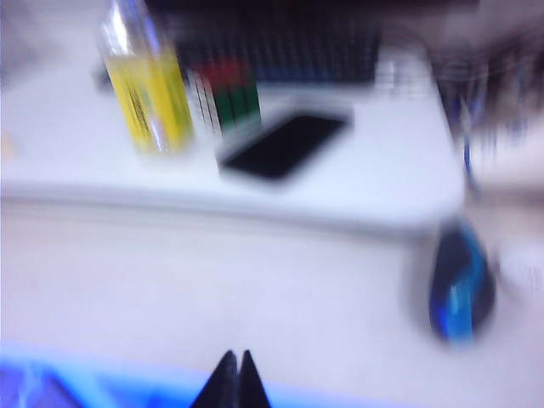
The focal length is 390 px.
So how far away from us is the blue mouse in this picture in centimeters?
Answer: 24.5 centimetres.
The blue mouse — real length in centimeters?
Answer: 8.1 centimetres.
